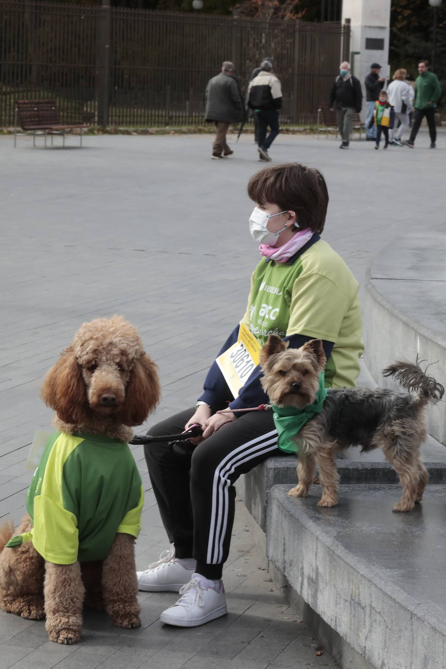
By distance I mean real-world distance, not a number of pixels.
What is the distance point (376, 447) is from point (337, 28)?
29.3 m

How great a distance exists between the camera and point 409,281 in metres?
6.49

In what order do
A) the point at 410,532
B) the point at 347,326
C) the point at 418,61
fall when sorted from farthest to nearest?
1. the point at 418,61
2. the point at 347,326
3. the point at 410,532

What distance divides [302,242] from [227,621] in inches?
63.5

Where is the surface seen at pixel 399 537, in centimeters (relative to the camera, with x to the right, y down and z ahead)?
(63, 72, 331)

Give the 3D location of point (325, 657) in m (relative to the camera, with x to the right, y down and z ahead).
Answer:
(0.37, 1.16, 3.35)

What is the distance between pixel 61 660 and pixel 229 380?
1.42 meters

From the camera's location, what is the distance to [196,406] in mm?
4227

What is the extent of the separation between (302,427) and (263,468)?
1.72 ft

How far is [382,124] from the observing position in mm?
23781

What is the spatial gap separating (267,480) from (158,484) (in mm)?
510

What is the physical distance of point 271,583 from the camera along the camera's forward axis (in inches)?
157

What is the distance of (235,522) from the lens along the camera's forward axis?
4625 millimetres

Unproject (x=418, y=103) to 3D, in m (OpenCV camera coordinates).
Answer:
(5.23, -6.18, 24.81)

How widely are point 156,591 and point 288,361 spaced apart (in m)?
1.28

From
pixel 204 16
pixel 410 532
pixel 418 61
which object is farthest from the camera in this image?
pixel 418 61

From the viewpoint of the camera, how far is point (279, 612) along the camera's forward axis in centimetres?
371

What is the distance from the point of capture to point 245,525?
15.0 ft

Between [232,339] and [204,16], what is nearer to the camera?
[232,339]

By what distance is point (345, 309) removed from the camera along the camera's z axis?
12.9 feet

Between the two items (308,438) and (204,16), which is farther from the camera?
(204,16)

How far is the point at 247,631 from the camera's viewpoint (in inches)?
140

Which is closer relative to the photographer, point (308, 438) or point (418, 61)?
point (308, 438)
